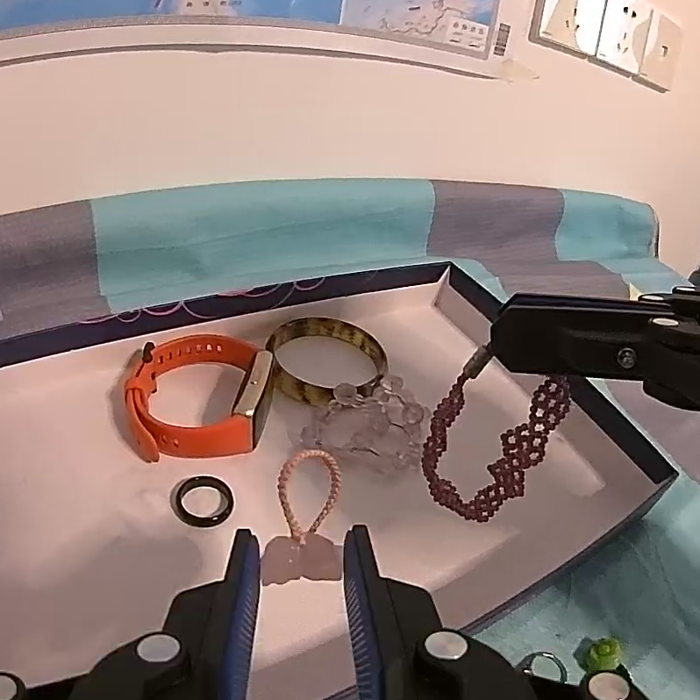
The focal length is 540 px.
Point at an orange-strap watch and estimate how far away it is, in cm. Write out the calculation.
Pixel: (232, 437)
Edge pixels: (125, 402), (272, 391)
Apparent span = √((272 − 125)² + (402 − 391)²) = 147 px
Real span ≈ 6.4 cm
Distance from the camera = focal length × real span ÷ apparent span = 540 × 6.4 ÷ 147 = 23.5 cm
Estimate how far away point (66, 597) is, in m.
0.17
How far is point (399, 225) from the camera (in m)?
0.40
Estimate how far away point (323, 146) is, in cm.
35.1
